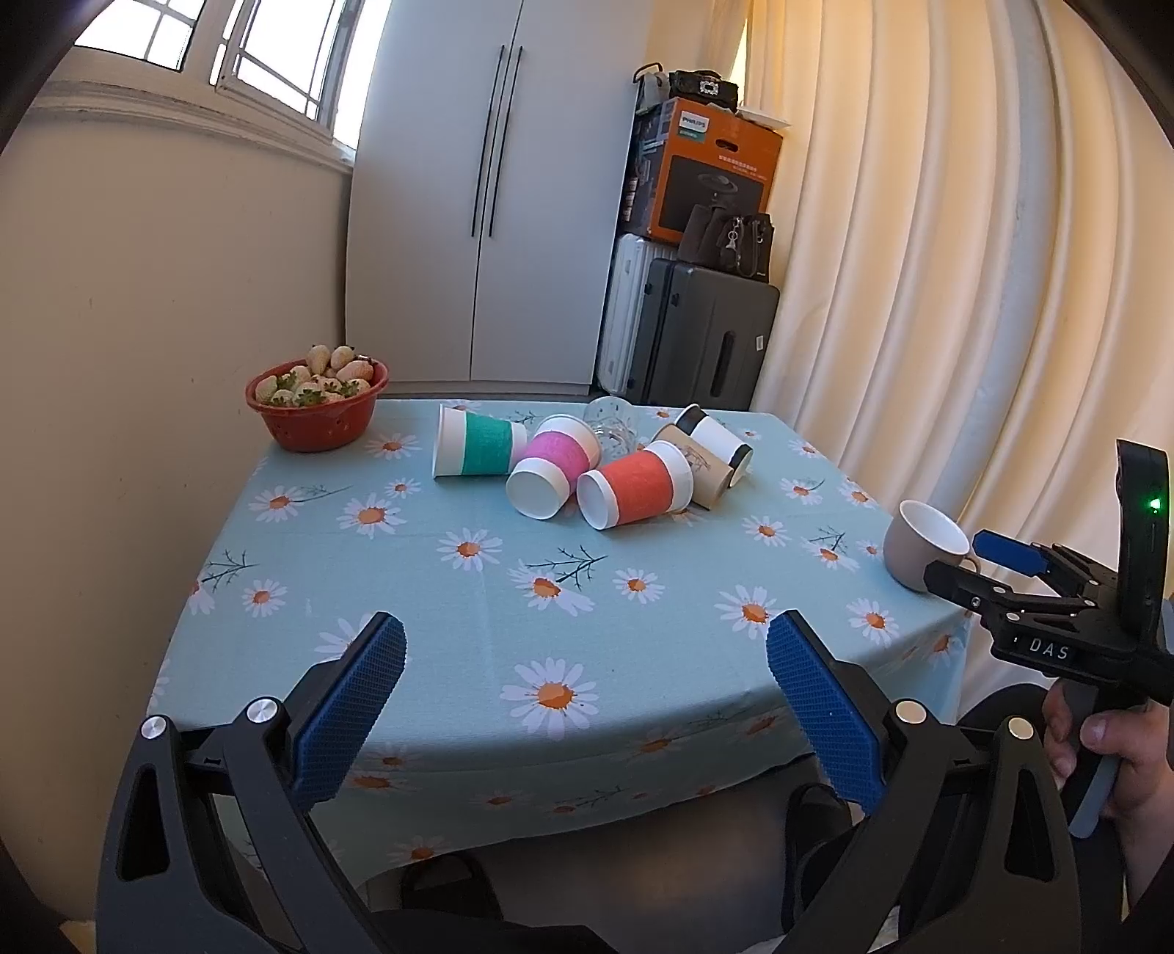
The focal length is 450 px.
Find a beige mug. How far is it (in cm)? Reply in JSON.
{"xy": [919, 534], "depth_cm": 36.7}
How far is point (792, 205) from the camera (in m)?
1.184
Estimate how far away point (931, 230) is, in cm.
71.9
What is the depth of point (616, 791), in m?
0.327
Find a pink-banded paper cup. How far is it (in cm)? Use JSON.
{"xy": [560, 452], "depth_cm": 41.7}
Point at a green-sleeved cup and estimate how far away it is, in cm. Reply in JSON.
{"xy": [470, 442], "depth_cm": 42.7}
